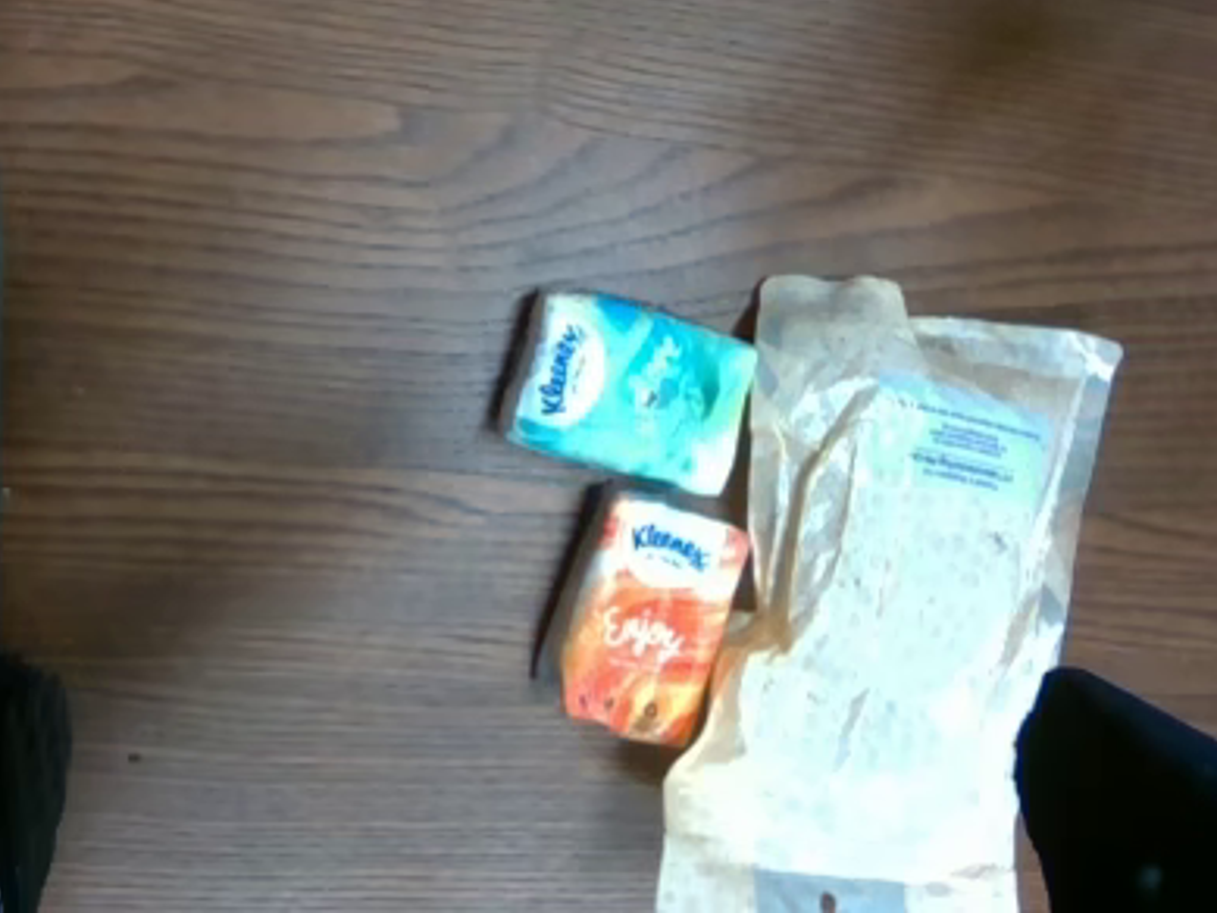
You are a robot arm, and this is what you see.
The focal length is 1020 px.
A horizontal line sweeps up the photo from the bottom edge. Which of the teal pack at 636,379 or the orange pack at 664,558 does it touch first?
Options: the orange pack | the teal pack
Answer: the orange pack
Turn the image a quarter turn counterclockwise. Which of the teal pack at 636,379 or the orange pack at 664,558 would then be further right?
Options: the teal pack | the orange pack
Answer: the orange pack
